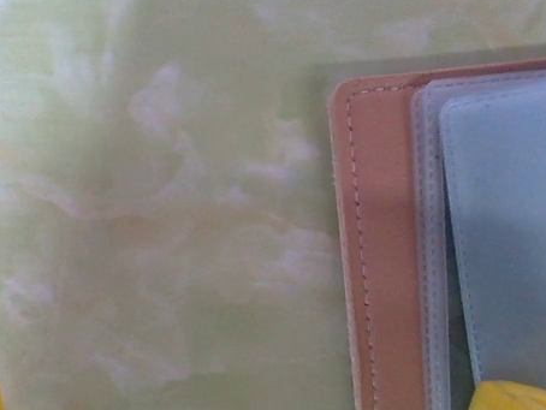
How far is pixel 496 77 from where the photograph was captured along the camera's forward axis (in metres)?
0.092

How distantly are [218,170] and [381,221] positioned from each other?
0.117 feet

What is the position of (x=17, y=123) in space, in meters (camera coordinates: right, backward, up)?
(-0.057, -0.101, 0.018)

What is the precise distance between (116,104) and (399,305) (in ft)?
0.243

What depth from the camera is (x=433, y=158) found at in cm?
9.3

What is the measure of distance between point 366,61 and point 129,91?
0.170ft

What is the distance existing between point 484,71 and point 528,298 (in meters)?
0.047

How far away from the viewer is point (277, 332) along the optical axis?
102 mm

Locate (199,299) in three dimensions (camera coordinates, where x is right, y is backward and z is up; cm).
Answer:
(-1.6, -10.2, -2.1)

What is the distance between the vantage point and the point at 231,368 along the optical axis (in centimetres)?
10.1

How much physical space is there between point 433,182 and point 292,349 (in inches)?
1.78

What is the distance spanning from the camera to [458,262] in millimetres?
93

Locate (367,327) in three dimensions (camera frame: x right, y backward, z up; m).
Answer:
(0.020, -0.103, -0.026)

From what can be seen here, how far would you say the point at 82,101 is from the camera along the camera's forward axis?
10.2 centimetres

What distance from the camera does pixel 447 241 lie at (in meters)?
0.094

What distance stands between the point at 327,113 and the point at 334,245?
0.029 metres

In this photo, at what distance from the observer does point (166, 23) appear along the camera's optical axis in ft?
0.338

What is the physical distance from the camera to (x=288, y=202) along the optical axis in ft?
0.338
